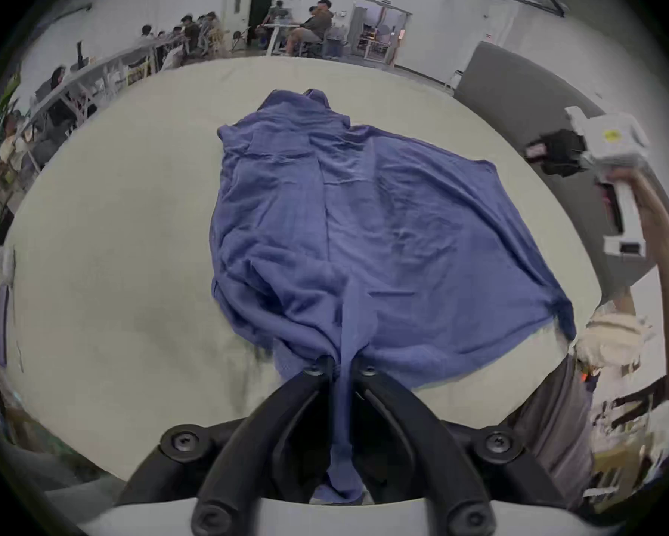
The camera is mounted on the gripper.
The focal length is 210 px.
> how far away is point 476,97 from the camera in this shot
80.1 centimetres.
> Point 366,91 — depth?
48.8 centimetres.
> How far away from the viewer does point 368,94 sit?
47.6 centimetres.
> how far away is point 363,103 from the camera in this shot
41.5 centimetres.
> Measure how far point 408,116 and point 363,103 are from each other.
12.7 centimetres.
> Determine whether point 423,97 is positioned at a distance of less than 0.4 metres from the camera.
No.
